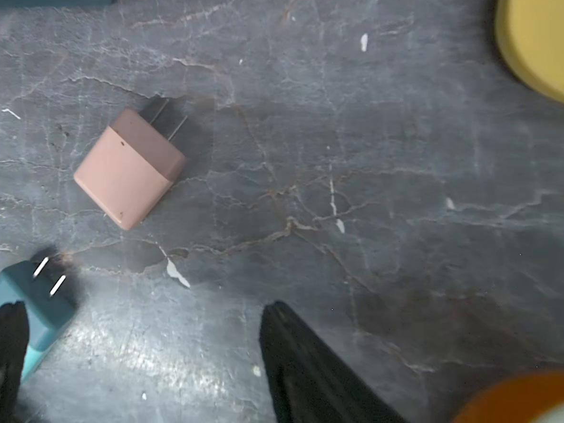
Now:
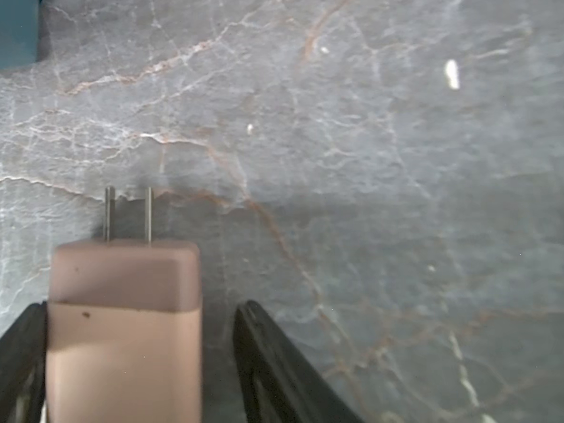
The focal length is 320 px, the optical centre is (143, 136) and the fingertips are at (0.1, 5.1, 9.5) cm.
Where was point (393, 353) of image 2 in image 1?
[298, 188]
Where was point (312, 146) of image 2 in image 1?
[275, 75]
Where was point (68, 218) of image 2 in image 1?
[122, 104]
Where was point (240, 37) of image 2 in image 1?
[243, 4]
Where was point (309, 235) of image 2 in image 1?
[265, 125]
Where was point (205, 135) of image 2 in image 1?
[213, 63]
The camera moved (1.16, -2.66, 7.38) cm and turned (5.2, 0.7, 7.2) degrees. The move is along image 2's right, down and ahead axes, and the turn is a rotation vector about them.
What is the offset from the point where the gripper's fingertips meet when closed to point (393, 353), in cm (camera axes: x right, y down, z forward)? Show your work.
Same point in image 1: (298, 188)
Lens distortion: small
Corrected for the turn = (298, 188) rotated by (-5.2, -0.7, -7.2) degrees = (303, 198)
Parallax in y = 198 - 353 = -155 px
Pixels from centre = 198 - 136 = 62 px
Depth = (focal length × move down - pixels from centre × move ahead) / parallax = (320 × (-2.66) - 62 × 7.38) / (-155) = (-851.2 - 457.56) / (-155) = -1308.76 / (-155) = 8.4 cm
Right of the camera ≈ 6.6 cm
Down from the camera ≈ 5.4 cm
From the fingertips = (right, down, depth) - fingertips = (6.6, 5.4, 8.4) - (0.1, 5.1, 9.5) = (6.5, 0.3, -1.1) cm
Is that point where the fingertips would close? no
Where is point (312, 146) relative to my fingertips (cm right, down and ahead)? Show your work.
Same point in image 1: (275, 75)
Lens distortion: small, but non-square pixels can throw off triangulation
Estimated depth ≈ 10.4 cm
Right of the camera = (x - centre x) × depth / focal length = (312 - 143) × 10.4 / 320 = 5.5 cm
Down from the camera = (y - centre y) × depth / focal length = (146 - 136) × 10.4 / 320 = 0.3 cm
From the fingertips = (right, down, depth) - fingertips = (5.5, 0.3, 10.4) - (0.1, 5.1, 9.5) = (5.4, -4.8, 0.9) cm
Is that point where the fingertips would close? no
